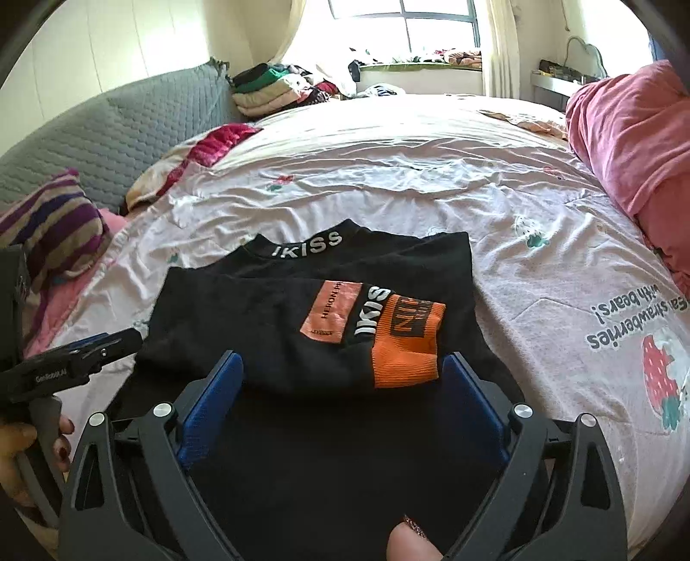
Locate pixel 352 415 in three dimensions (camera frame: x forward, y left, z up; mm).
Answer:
(178, -7, -97)

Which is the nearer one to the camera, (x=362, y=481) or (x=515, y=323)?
(x=362, y=481)

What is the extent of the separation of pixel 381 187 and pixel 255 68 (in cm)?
179.9

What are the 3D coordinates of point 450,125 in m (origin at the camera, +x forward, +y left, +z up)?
(0.690, -0.346, 0.509)

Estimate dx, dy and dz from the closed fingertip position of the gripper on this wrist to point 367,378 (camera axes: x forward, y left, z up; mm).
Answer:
(54, -17, -32)

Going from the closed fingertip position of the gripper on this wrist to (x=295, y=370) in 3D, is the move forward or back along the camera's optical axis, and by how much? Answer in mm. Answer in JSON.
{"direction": "forward", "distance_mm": 72}

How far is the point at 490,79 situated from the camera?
67.10 inches

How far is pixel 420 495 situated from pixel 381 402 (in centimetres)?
7.7

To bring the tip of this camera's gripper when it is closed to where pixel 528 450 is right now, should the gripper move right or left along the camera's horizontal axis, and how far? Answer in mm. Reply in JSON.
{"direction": "right", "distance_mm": 49}

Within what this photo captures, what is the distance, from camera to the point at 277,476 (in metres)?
0.149

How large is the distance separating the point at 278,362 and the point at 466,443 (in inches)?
6.31

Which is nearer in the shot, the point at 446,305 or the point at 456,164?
the point at 446,305

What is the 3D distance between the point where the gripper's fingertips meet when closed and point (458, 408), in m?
0.061

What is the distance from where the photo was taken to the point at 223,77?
1.302 metres

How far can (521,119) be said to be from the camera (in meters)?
0.691

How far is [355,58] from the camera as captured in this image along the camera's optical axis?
1971 millimetres

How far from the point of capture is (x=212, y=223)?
1.519 ft

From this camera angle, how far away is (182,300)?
11.06 inches

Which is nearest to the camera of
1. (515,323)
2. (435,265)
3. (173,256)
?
(515,323)

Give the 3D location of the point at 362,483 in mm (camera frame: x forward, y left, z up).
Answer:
(139, -13, -133)

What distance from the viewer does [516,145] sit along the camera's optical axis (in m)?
0.485

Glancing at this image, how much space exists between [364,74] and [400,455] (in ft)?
9.580

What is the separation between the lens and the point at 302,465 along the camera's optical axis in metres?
0.154

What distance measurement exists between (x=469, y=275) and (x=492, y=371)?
99mm

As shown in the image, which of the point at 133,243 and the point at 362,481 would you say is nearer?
the point at 362,481

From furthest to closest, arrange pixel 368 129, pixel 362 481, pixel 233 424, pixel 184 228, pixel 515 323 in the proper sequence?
1. pixel 368 129
2. pixel 184 228
3. pixel 515 323
4. pixel 233 424
5. pixel 362 481

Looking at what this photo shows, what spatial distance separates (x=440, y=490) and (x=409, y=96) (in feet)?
5.498
